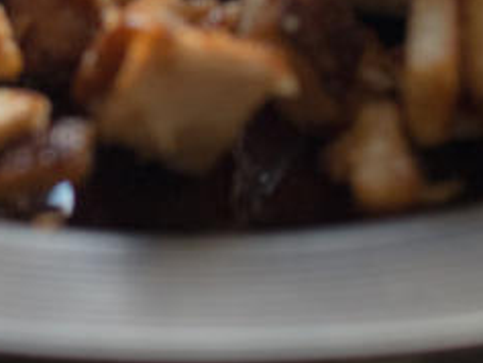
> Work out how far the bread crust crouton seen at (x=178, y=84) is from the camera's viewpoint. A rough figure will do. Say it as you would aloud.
eleven inches
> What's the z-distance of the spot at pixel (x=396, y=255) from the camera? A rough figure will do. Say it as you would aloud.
eleven inches
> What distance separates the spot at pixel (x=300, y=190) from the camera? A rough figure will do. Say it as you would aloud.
eleven inches
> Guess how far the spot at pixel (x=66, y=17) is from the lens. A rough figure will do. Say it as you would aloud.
twelve inches
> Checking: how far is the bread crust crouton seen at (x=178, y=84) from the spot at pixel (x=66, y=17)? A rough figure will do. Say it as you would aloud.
one inch
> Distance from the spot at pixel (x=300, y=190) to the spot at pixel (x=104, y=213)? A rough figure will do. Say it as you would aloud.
one inch
